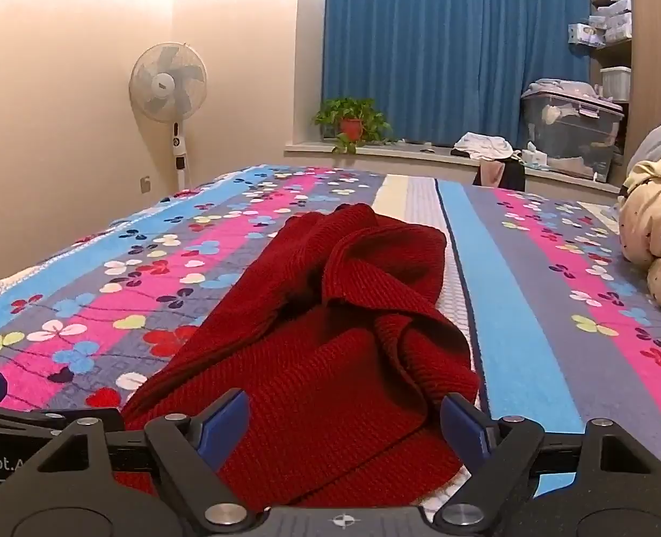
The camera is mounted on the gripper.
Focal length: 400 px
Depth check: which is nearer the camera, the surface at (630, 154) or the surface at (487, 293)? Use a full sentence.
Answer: In the depth comparison of the surface at (630, 154) and the surface at (487, 293), the closer one is the surface at (487, 293).
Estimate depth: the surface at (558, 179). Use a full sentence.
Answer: The surface at (558, 179) has a depth from the camera of 184.5 centimetres.
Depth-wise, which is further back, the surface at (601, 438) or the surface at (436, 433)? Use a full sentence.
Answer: Looking at the surface at (601, 438) and the surface at (436, 433), the one further back is the surface at (436, 433).
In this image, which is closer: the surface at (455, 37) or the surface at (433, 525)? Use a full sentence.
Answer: From the camera's viewpoint, the closer of the surface at (455, 37) and the surface at (433, 525) is the surface at (433, 525).
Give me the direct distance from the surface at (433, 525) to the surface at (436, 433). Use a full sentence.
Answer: A string stretched from the surface at (433, 525) to the surface at (436, 433) would measure 27.4 centimetres.
